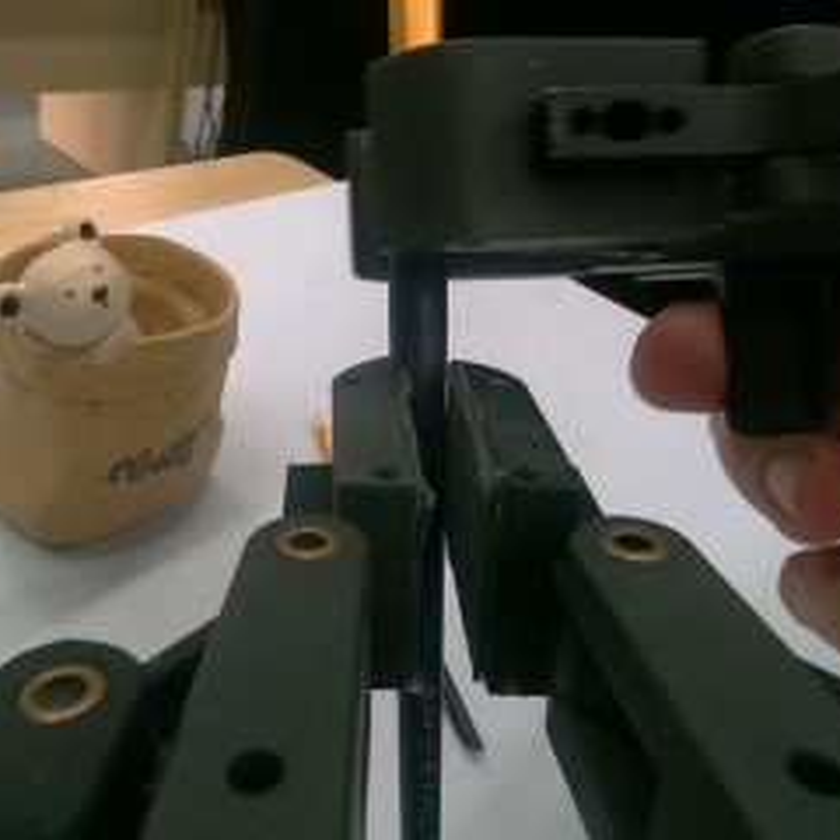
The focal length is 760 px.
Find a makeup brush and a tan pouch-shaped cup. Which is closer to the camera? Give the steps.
Makeup brush: pixel (421, 330), depth ≈ 9.4 cm
Tan pouch-shaped cup: pixel (103, 421), depth ≈ 21.9 cm
Compare the depths: 9.4 < 21.9
Closer: makeup brush
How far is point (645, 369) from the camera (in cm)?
12.7
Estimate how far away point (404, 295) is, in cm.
9.4
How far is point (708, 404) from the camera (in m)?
0.12
